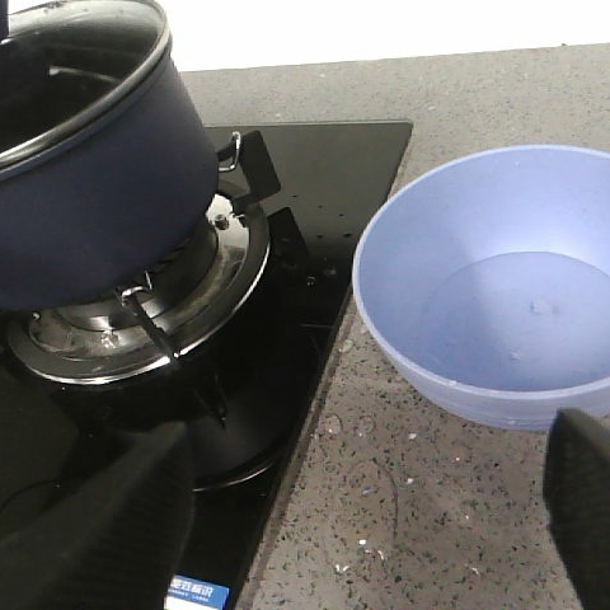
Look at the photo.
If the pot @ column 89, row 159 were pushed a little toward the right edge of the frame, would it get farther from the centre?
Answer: No
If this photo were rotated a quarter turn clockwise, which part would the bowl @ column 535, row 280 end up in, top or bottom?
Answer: Bottom
